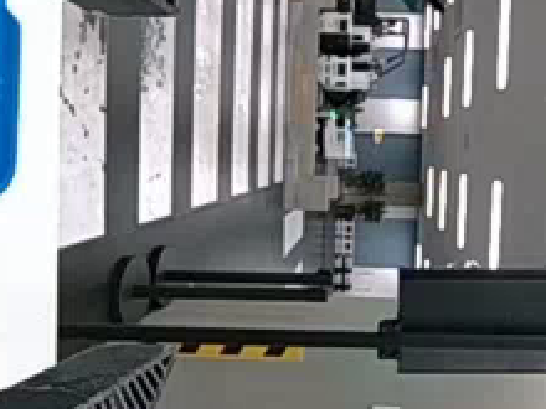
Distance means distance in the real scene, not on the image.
- Give me the direct distance from pixel x=328, y=353 to pixel x=227, y=197.
- Straight line: 6.1 feet.
- Give me the direct distance from pixel x=256, y=187 to pixel x=147, y=159.
- Straight line: 7.5 feet.
- Give me the direct distance from pixel x=341, y=316 to pixel x=462, y=174.
- Straight line: 21.0 feet.
- I'd like the distance from the camera to pixel x=147, y=159.
- It's roughly 8.6 feet from the lens.
- If I'm looking through this camera, how far away is pixel x=256, y=187?
- 15.9 feet.
- Check if pixel x=328, y=353 is closer to camera than pixel x=363, y=197.
- Yes
